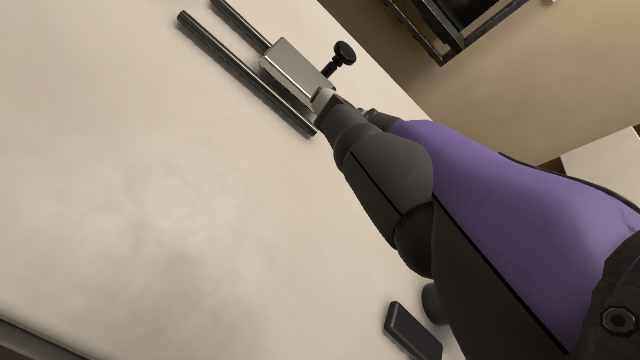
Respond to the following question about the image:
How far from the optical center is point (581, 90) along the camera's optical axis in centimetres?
168.8

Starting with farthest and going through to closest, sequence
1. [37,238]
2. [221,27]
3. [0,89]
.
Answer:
1. [221,27]
2. [0,89]
3. [37,238]

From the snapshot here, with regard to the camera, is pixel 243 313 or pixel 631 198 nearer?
pixel 243 313

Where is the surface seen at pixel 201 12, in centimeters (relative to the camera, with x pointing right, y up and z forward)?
(-18.9, 26.7, 49.8)

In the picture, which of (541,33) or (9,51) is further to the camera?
(541,33)

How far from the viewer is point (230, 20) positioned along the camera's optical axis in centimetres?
53.3

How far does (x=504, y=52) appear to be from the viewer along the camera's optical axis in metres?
1.67

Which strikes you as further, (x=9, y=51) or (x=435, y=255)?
(x=9, y=51)

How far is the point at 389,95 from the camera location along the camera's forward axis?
79.0 cm

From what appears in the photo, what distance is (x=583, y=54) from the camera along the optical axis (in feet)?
5.17

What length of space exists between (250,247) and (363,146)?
1.004 ft

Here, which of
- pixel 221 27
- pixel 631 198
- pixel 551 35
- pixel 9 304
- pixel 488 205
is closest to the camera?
pixel 488 205

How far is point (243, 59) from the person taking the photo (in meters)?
0.51

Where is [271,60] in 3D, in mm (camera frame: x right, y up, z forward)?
(-72, 178, 466)

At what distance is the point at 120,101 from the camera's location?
35.6 cm

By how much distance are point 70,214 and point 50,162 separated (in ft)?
0.18

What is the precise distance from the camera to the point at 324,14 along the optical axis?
75.7 centimetres

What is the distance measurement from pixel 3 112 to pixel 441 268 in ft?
1.28

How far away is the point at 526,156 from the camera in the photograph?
2.05 metres

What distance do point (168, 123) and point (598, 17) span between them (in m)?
1.96

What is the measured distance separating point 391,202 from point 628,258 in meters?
0.05

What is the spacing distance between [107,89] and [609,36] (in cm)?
207.1

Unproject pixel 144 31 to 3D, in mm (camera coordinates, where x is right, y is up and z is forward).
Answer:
(-234, 198, 416)
